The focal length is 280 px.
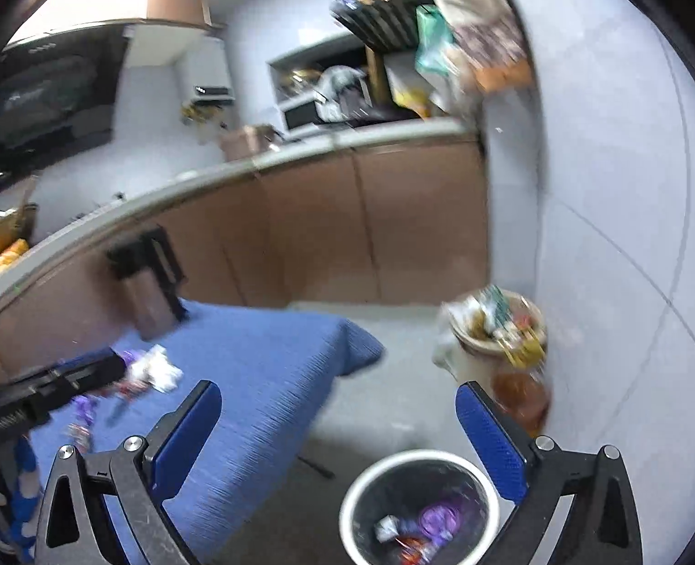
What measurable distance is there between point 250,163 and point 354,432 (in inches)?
43.42

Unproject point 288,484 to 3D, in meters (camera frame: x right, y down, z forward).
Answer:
(-0.160, 0.557, 0.623)

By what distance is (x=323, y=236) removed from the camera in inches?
45.79

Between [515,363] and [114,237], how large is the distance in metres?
1.038

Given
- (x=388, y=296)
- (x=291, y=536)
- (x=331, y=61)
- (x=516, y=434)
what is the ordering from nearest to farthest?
(x=516, y=434)
(x=291, y=536)
(x=388, y=296)
(x=331, y=61)

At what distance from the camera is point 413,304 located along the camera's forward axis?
1158 mm

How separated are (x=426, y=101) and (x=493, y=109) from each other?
2.341 ft

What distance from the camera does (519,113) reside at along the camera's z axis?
538mm

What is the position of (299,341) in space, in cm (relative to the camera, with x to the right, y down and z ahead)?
(-7.8, 9.5, 44.6)

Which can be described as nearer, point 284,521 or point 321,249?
point 284,521

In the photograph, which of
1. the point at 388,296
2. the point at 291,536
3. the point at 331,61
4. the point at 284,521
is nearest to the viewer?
the point at 291,536

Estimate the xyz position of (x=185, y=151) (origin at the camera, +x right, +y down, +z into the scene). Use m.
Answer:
(-0.925, -0.781, 1.307)

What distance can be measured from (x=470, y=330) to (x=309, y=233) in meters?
0.761

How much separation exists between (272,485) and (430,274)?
94.1 cm

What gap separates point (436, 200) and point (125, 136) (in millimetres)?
1486

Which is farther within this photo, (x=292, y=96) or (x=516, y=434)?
(x=292, y=96)

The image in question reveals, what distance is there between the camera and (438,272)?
1.050m

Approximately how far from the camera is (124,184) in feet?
3.254

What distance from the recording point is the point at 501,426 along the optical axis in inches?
2.87

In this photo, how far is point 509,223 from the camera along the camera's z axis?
701 mm

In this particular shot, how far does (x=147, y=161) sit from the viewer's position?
3.594 ft

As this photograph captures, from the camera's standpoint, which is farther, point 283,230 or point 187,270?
point 283,230

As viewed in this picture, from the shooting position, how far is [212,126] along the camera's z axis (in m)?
1.455
